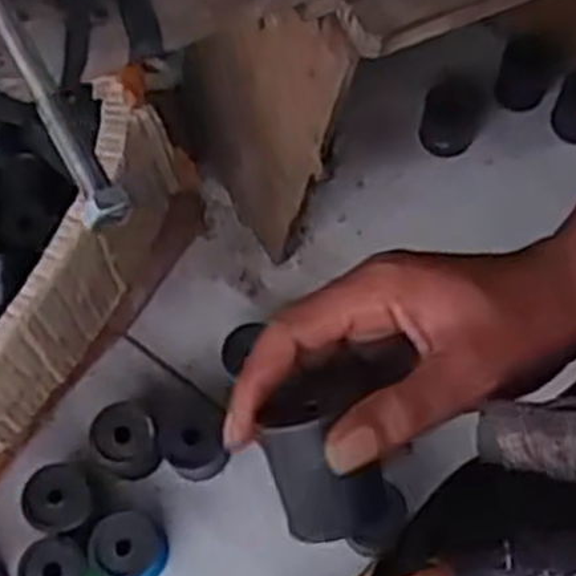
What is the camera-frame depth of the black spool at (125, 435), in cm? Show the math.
Edge pixels: (126, 400), (126, 480)
Real size parallel to the image plane ≈ 5.5 cm
Size in pixels = 480 - 400 = 80 px
Focal length ≈ 1000 px
Depth = focal length · real size / size in pixels = 1000 · 5.5 / 80 = 68.8 cm
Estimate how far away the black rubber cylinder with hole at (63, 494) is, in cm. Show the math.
Edge pixels: (20, 498), (95, 498)
Real size parallel to the image plane ≈ 5.0 cm
Size in pixels = 95 - 20 = 75 px
Depth = focal length · real size / size in pixels = 1000 · 5.0 / 75 = 66.7 cm
